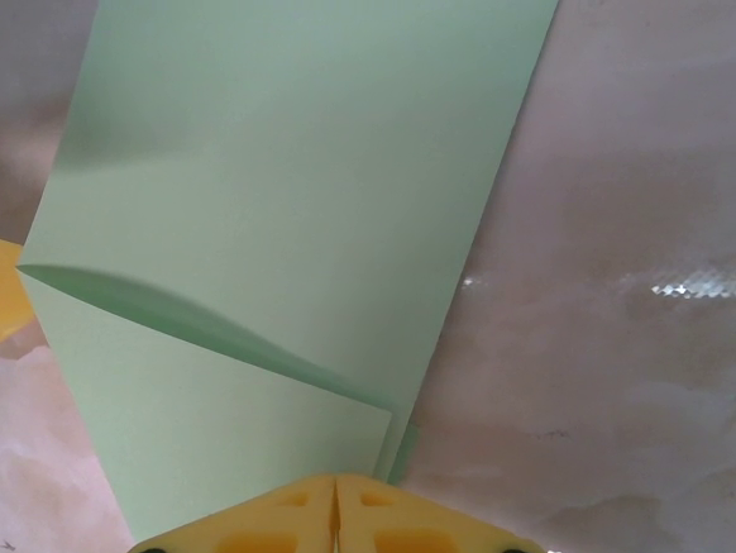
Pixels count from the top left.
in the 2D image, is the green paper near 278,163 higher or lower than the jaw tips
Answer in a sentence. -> The green paper near 278,163 is higher in the 2D image.
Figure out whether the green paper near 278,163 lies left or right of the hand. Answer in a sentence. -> The green paper near 278,163 lies to the gripper's left.
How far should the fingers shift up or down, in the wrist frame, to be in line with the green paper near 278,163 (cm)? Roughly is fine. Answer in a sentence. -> Measured in the wrist cam image, the green paper near 278,163's vertical distance from the end effector's aim line is 5 centimetres up.
